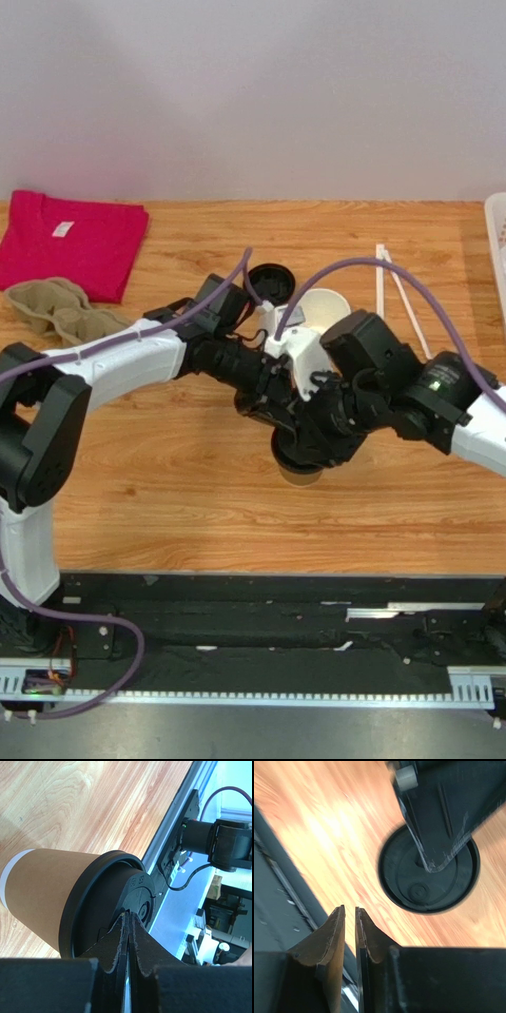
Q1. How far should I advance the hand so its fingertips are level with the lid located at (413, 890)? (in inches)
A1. 1.7

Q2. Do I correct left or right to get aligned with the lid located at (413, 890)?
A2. right

